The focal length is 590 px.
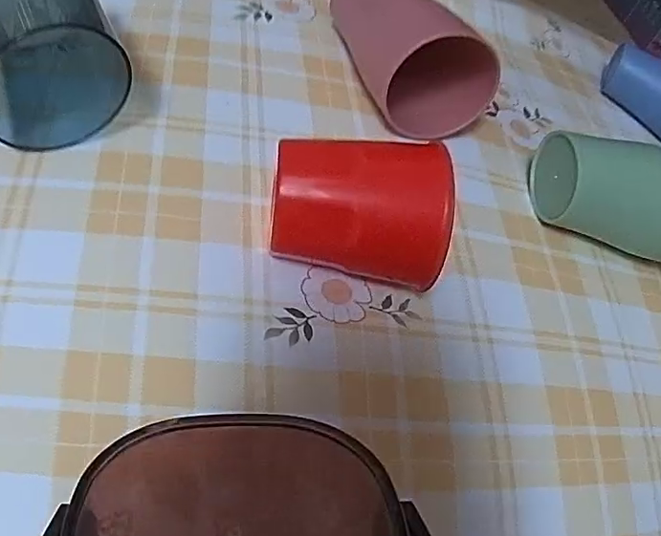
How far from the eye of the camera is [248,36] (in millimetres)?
345

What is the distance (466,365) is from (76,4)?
235mm

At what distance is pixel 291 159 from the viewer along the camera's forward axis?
8.86 inches

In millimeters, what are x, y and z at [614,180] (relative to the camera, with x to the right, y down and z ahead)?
(157, -52, 296)

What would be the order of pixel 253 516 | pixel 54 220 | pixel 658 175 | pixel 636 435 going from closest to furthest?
pixel 253 516 < pixel 54 220 < pixel 636 435 < pixel 658 175

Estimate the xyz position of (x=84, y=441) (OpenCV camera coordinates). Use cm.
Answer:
(-8.5, 6.0, 18.5)

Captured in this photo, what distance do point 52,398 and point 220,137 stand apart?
15.5 cm

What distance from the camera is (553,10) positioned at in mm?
623

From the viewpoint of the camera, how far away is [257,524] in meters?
0.093

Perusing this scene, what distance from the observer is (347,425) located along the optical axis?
22.2cm

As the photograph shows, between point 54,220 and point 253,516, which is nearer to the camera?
point 253,516

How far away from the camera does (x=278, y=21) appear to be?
0.365 metres

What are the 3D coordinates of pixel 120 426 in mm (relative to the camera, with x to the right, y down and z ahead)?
(-74, 55, 193)

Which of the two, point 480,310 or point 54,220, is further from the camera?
point 480,310

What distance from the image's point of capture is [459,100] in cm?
33.7

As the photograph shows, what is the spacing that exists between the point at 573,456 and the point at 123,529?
225mm

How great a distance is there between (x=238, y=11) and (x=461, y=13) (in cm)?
19.4

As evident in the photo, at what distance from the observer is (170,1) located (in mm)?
347

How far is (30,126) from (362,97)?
18.6cm

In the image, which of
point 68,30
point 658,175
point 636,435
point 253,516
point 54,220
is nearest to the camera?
point 253,516

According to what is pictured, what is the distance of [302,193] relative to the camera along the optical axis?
22.0 centimetres

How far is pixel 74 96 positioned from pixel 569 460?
11.69 inches
